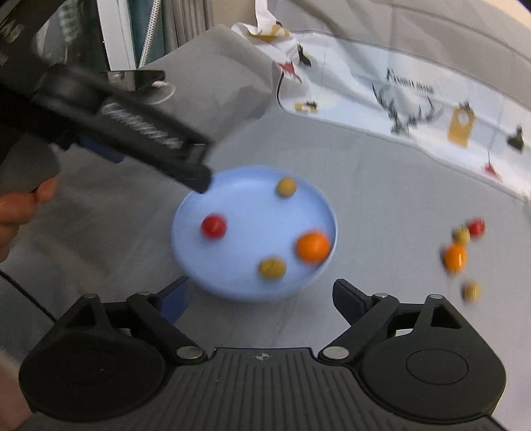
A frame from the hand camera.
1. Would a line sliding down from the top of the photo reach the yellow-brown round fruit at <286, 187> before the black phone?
no
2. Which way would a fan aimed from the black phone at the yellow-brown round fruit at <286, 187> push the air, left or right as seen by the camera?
right
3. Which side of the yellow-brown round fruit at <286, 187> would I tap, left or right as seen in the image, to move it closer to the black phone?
right
